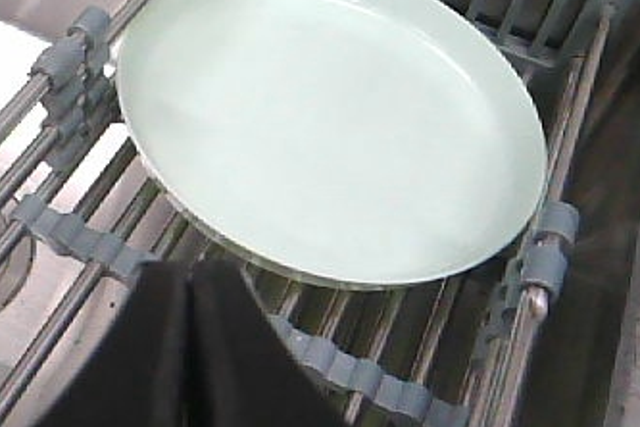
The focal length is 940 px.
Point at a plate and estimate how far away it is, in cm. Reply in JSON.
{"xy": [333, 124], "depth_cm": 38.5}
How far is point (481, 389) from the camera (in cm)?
28.6
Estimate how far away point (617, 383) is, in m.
0.27
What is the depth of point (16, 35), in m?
0.62
